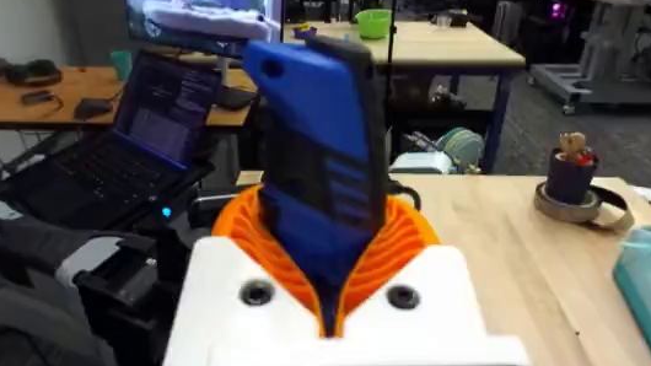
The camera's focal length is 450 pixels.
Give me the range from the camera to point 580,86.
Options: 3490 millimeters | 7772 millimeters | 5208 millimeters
3490 millimeters
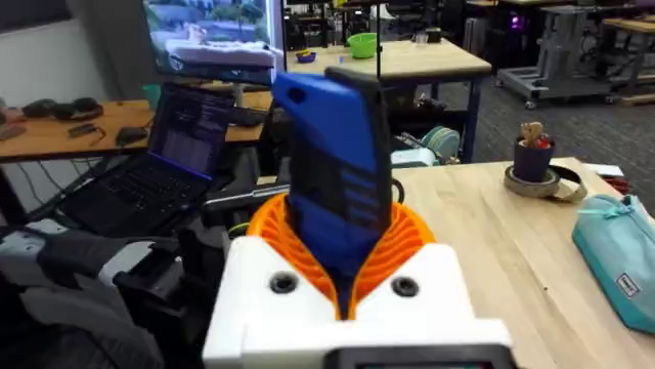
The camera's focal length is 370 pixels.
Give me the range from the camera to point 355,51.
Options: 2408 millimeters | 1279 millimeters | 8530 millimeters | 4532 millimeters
2408 millimeters
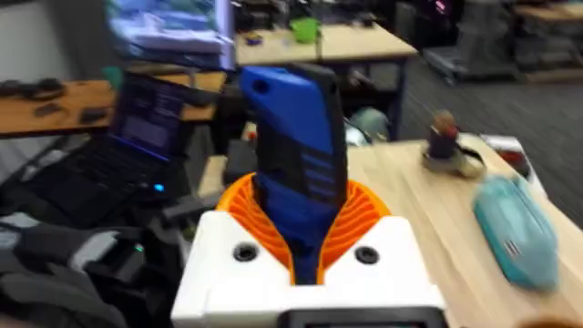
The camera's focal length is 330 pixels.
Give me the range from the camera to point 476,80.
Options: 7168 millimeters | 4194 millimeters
4194 millimeters
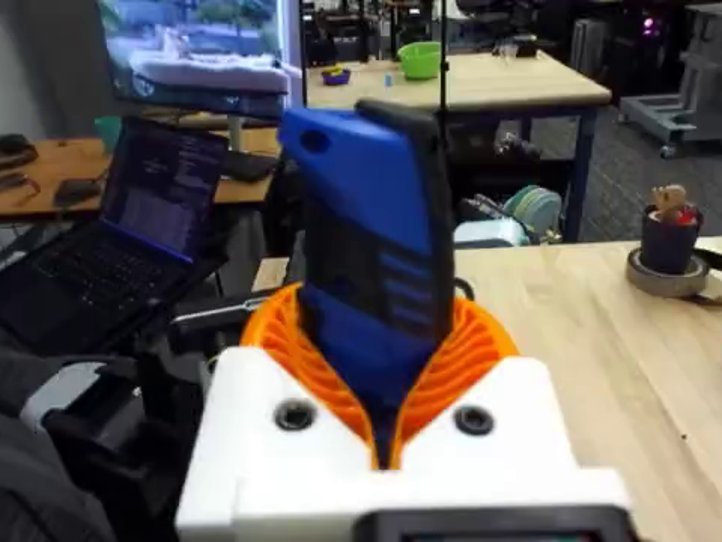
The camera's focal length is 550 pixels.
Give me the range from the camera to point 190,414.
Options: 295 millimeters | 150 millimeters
295 millimeters
